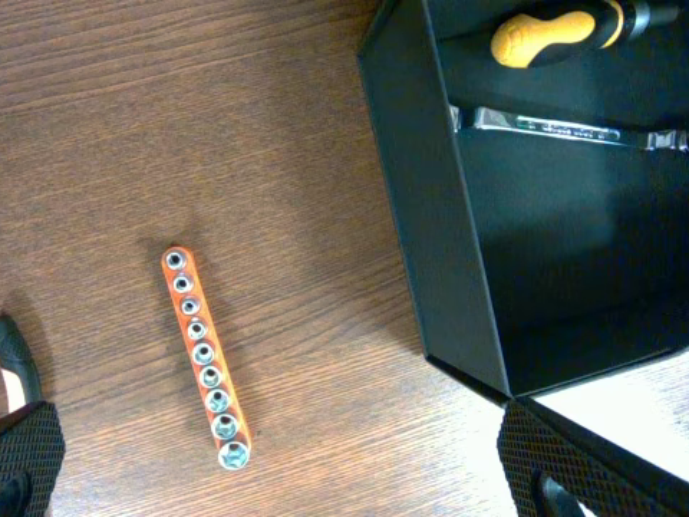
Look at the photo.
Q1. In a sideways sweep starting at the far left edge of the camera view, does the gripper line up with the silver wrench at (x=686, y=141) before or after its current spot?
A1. After

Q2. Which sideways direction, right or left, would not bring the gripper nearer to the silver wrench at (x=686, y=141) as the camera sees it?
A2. Left

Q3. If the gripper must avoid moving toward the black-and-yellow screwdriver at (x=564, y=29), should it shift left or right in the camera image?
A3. Left

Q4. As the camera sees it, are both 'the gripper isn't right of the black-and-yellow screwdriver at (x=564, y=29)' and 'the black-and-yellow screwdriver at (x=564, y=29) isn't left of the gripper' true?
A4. Yes

